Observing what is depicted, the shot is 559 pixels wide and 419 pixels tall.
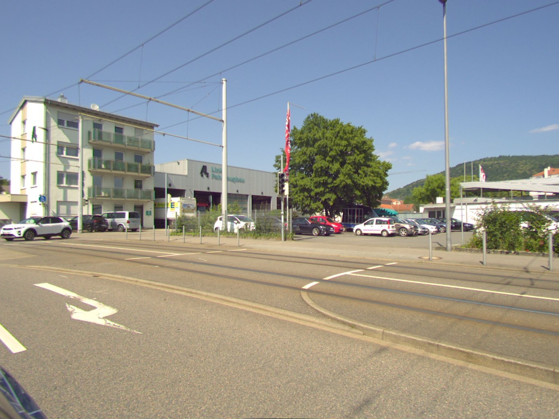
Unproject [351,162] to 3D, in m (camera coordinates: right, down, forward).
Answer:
(6.86, -4.37, 33.15)

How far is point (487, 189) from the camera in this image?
69.5 meters

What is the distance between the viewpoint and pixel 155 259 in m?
11.5

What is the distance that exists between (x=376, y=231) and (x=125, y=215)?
904 inches

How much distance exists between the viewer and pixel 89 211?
35064mm

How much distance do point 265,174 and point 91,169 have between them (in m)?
27.3

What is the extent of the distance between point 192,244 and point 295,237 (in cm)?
557

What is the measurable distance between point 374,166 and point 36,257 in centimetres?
2889

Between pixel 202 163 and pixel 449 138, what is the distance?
37.5 metres

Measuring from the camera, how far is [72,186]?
34.2 meters

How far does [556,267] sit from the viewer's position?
8682 millimetres

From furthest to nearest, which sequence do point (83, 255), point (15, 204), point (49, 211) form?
point (15, 204), point (49, 211), point (83, 255)

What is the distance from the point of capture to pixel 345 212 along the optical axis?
37.7m

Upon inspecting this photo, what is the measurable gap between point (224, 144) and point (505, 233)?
15639 mm

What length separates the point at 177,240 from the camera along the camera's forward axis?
21692 mm

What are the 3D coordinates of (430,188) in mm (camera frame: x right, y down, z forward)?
(28273, -3807, 64777)

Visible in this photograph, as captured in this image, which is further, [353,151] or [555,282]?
[353,151]

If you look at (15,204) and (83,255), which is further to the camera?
(15,204)

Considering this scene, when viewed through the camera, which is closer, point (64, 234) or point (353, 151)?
point (64, 234)

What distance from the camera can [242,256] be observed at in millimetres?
12684

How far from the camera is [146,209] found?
39.8 m

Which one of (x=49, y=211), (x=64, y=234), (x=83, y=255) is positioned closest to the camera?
(x=83, y=255)

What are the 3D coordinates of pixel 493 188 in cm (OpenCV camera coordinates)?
(4014, -389, 6502)
